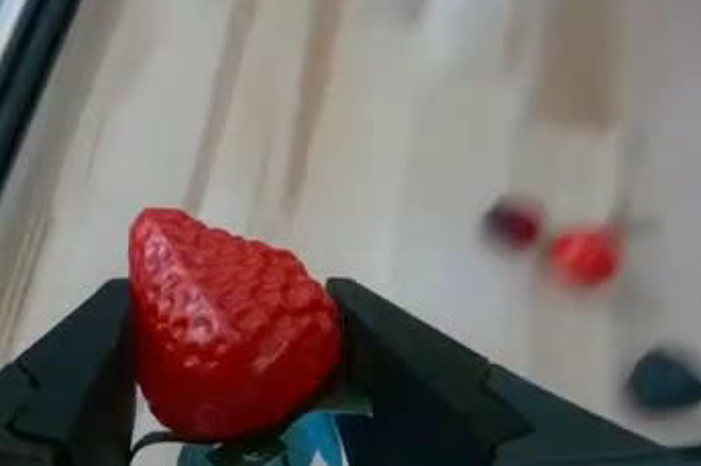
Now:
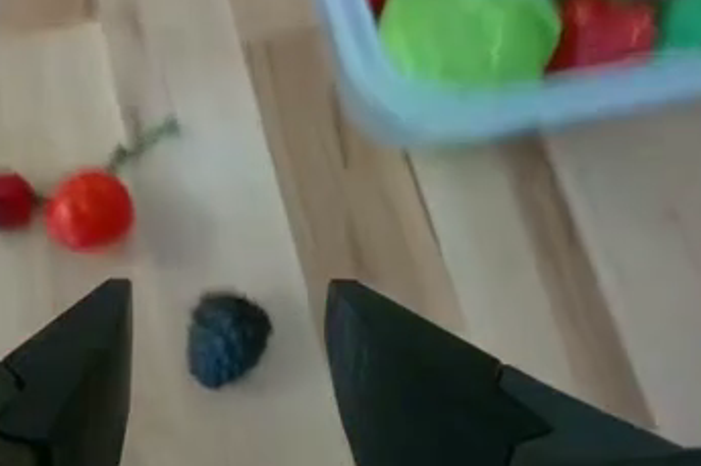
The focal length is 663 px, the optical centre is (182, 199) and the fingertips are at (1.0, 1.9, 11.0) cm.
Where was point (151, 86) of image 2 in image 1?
[642, 194]
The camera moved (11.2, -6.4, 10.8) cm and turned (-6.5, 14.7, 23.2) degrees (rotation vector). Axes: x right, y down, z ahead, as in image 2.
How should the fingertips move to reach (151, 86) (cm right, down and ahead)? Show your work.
Same point in image 1: (642, 194)
Lens distortion: small
With the camera's turn undone = (642, 194) rotated by (6.5, -14.7, -23.2) degrees = (386, -6)
Shift in x = 386 - 151 = 235 px
Pixels from centre = 386 - 182 = 204 px
Depth = (focal length × move right - pixels from centre × move ahead) / shift = (663 × 11.2 - 204 × 10.8) / 235 = (7425.6 - 2203.2) / 235 = 5222.4 / 235 = 22.2 cm
Right of the camera = (x - centre x) × depth / focal length = (151 - 182) × 22.2 / 663 = -1.0 cm
Down from the camera = (y - centre y) × depth / focal length = (86 - 199) × 22.2 / 663 = -3.8 cm
Offset = (right, down, depth) - fingertips = (-1.0, -3.8, 22.2) - (1.0, 1.9, 11.0) = (-2.0, -5.7, 11.2) cm
Would the fingertips close on that exact spot? no
